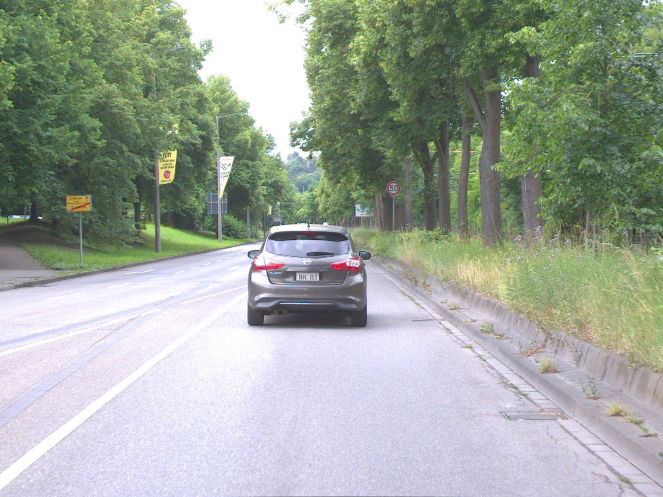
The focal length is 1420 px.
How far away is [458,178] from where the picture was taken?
179 ft

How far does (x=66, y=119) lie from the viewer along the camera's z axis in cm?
5238

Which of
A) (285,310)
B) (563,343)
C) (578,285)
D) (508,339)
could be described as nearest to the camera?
(563,343)

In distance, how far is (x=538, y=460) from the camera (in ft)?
30.7

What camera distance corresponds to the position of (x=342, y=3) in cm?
3826

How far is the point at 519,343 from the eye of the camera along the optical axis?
55.4 ft

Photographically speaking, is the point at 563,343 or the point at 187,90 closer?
the point at 563,343

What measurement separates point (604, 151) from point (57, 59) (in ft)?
108

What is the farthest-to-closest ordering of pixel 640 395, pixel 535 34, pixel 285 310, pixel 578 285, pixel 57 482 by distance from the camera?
pixel 535 34 → pixel 285 310 → pixel 578 285 → pixel 640 395 → pixel 57 482

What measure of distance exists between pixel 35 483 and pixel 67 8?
157 ft

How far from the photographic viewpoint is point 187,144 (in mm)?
69722

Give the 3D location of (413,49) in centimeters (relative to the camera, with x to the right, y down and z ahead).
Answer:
(187, -449, 3230)

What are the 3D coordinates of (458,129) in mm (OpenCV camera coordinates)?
(4875, -4528, 54311)

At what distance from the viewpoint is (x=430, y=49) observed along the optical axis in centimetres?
3042

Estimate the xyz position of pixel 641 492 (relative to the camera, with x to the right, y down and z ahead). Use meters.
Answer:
(1.78, 1.39, 8.13)

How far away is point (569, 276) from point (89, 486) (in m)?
9.10

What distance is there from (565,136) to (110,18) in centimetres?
4908

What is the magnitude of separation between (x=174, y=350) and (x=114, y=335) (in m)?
2.27

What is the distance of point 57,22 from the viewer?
169ft

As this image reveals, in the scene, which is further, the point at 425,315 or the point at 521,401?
the point at 425,315

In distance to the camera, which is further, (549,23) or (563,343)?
(549,23)

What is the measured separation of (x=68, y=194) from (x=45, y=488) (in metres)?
58.6

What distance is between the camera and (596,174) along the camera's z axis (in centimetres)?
2256
